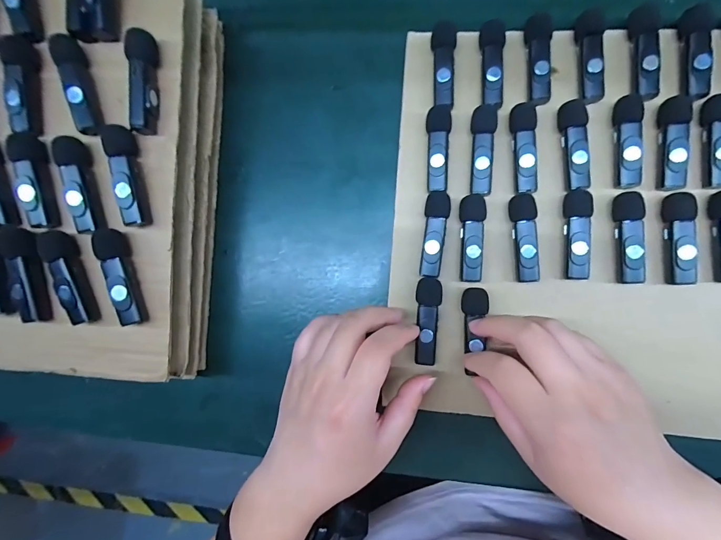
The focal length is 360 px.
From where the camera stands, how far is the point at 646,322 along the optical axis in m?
0.26

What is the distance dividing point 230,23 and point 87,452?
111.6 centimetres

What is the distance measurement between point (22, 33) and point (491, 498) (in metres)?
0.50

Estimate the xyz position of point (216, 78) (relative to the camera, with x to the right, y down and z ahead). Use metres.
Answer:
(-0.116, -0.154, 0.287)

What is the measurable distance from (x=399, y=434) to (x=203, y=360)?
17.0 cm

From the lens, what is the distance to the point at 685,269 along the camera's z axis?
9.85 inches

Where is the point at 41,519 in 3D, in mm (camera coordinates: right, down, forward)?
(-954, 745, 1071)

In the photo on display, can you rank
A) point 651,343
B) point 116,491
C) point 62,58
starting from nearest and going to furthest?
point 62,58, point 651,343, point 116,491

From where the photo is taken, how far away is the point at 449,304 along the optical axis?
11.04 inches

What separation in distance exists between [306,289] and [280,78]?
18.3 centimetres

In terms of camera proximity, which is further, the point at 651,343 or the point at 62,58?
the point at 651,343

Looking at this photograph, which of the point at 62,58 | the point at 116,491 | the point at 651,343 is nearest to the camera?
the point at 62,58

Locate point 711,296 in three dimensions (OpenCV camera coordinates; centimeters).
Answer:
(25.4, 1.9, 25.9)

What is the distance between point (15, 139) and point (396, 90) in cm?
26.9

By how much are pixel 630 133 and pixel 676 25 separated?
9.1cm

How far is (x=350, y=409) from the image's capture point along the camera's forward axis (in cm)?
20.6

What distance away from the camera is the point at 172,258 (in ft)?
0.81

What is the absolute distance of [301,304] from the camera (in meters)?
0.30

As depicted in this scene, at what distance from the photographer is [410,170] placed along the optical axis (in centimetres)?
28.2

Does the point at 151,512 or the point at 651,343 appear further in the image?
the point at 151,512

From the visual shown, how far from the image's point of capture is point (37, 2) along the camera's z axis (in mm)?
250

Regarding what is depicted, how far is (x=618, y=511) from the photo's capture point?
0.20 meters

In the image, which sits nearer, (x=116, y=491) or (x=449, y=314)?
(x=449, y=314)
